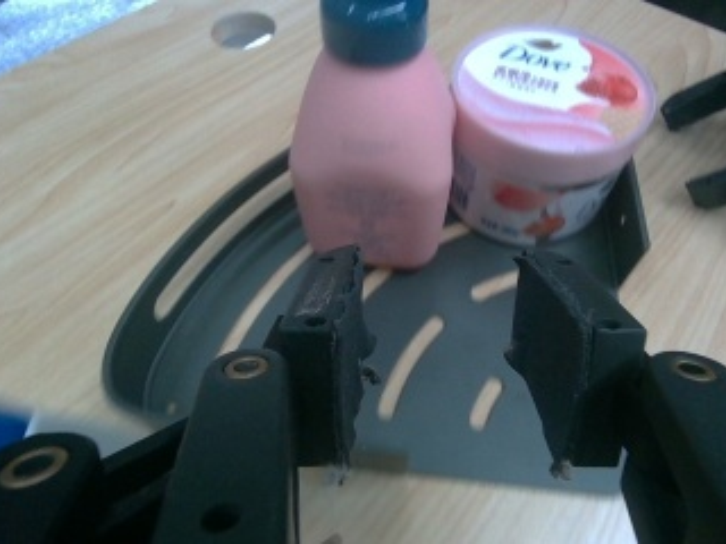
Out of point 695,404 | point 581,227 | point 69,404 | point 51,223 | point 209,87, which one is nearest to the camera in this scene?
point 695,404

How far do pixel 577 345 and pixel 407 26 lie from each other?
0.436ft

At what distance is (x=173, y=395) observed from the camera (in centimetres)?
22.9

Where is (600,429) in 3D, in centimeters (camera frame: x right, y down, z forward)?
(3.8, 2.5, 7.5)

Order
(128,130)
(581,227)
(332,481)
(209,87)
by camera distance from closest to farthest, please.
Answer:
(332,481)
(581,227)
(128,130)
(209,87)

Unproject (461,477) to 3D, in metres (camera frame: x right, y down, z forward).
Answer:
(0.041, 0.086, 0.203)

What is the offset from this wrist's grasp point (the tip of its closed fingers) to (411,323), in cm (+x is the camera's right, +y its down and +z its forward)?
(0.7, 1.8, 13.0)

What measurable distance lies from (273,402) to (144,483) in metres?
0.02

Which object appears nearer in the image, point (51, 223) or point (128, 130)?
point (51, 223)

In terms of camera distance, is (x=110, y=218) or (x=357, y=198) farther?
(x=110, y=218)

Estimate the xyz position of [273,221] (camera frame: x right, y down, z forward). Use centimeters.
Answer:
(-4.9, -2.8, 27.7)

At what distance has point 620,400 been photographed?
7.3 centimetres

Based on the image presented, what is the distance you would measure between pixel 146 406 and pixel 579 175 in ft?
0.72

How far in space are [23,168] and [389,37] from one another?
260 mm

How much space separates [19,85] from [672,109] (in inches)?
17.25

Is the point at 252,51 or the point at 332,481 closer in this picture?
the point at 332,481

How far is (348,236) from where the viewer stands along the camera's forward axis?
233mm

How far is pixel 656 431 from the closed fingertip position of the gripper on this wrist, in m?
0.06

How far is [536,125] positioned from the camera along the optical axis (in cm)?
21.3

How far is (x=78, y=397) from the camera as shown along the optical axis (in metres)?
0.23

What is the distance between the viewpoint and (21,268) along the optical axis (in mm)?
272

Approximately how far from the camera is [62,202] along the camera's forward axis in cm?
29.5

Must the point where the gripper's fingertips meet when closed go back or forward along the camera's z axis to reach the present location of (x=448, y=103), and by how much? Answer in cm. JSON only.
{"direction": "forward", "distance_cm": 8.8}

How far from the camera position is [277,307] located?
0.25 meters

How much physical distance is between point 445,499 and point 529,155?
0.15 metres

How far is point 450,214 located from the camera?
0.28 m

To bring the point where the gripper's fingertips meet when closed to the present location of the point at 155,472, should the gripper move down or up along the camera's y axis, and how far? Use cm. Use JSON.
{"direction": "down", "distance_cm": 2.0}
